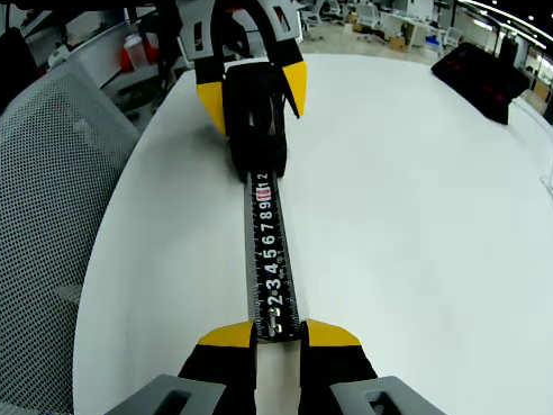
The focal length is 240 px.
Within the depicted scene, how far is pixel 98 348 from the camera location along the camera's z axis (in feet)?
0.364

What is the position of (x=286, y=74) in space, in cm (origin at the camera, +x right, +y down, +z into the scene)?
(0.8, -10.8, 17.3)

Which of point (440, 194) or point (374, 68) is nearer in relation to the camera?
point (440, 194)

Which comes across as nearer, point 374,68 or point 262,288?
point 262,288

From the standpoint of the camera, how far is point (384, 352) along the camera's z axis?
0.110 meters

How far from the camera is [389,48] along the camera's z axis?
104.08 inches

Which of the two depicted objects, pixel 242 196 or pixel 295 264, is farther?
pixel 242 196

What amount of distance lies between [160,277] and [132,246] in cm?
4.2

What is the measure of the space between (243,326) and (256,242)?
0.205ft

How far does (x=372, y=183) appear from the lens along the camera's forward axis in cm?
19.2

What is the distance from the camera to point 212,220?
17.8 cm

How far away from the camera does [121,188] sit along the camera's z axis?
0.689ft

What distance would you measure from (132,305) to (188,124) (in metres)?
0.225

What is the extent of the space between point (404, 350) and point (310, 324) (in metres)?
0.069

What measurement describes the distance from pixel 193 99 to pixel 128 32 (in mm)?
1176

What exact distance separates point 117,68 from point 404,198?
138.1 cm

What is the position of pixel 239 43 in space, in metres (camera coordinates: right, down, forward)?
(-0.177, -0.784, 0.934)

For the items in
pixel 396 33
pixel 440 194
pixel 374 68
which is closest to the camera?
pixel 440 194

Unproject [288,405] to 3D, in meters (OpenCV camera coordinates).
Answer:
(0.006, 0.107, 0.096)

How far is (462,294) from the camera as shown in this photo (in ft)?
0.406

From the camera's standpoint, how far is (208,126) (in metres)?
0.267

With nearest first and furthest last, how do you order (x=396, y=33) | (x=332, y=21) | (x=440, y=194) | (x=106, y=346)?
(x=106, y=346) < (x=440, y=194) < (x=396, y=33) < (x=332, y=21)

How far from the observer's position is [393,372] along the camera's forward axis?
101 mm
